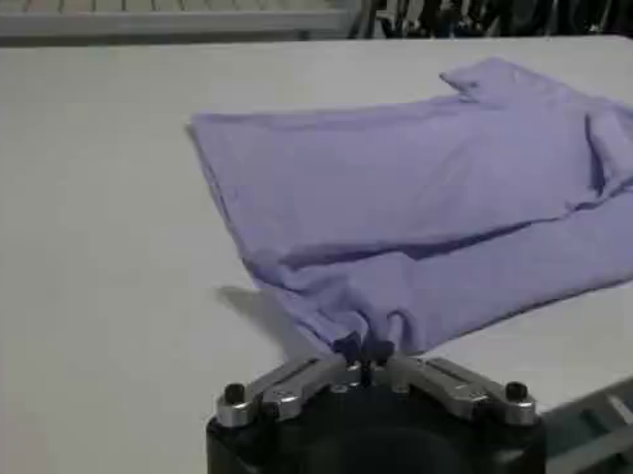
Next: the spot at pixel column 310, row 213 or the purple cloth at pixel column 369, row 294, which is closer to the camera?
The purple cloth at pixel column 369, row 294.
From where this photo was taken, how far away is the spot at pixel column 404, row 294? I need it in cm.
27.3 centimeters.
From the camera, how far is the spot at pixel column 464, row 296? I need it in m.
0.281 meters.
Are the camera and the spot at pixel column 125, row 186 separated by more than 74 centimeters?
No.
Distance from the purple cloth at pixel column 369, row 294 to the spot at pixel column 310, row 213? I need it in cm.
10.0 centimeters.
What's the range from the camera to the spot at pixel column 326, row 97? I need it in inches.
20.1 inches.
